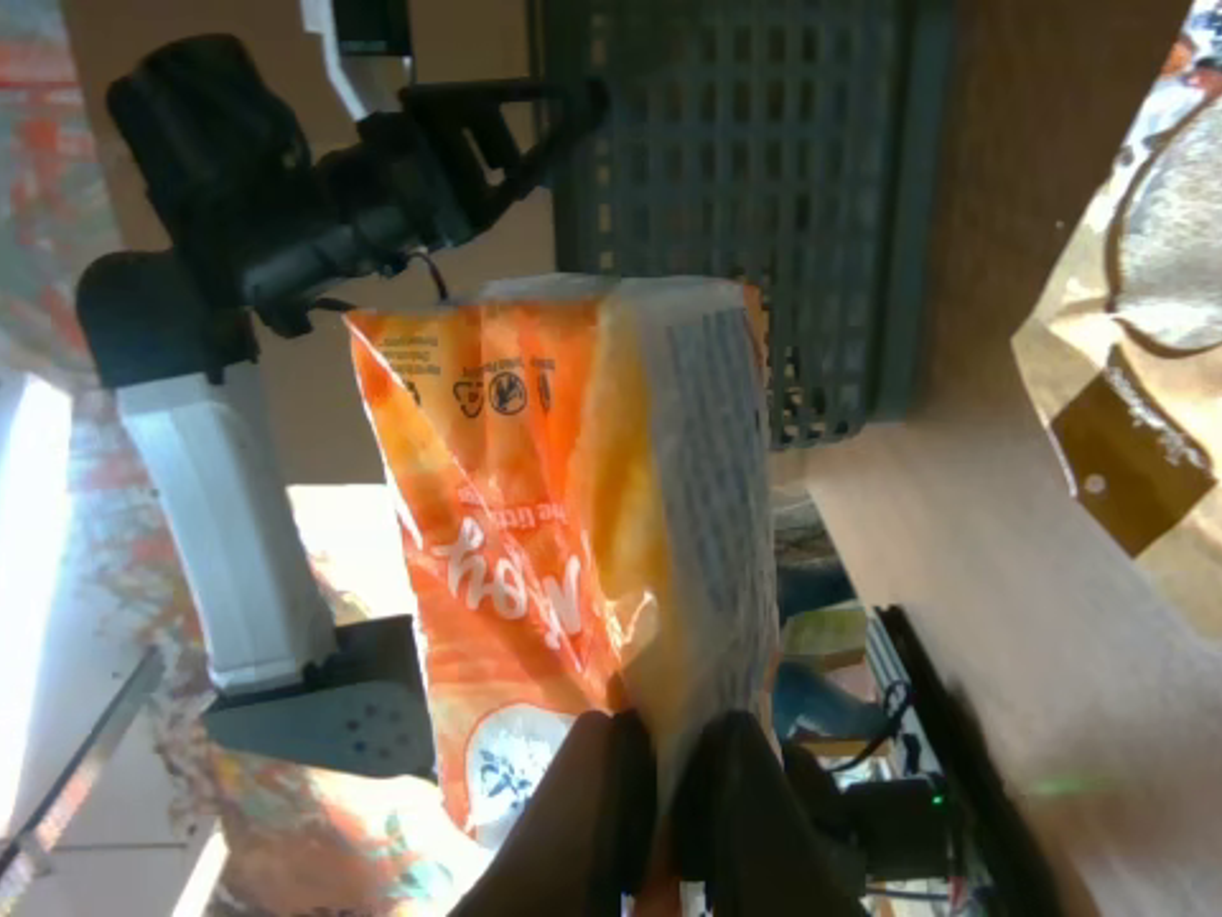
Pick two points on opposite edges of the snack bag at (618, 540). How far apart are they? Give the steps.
Physical size: about 4.9 cm
Edges: (412, 582), (766, 510)
Apparent size = sqrt((766 - 412)^2 + (582 - 510)^2) = 361 px
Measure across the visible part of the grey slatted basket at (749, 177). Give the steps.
Physical size: about 27.0 cm
Edges: (556, 224), (927, 224)
Apparent size = 927 - 556 = 371 px
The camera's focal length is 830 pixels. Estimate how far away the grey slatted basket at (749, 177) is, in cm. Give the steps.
Depth = focal length * physical size / apparent size = 830 * 27.0 / 371 = 60.4 cm
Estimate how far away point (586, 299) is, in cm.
9.1
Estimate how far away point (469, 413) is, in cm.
10.1
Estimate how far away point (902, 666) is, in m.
0.647
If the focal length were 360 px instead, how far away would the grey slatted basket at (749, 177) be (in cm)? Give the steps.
Depth = focal length * physical size / apparent size = 360 * 27.0 / 371 = 26.2 cm
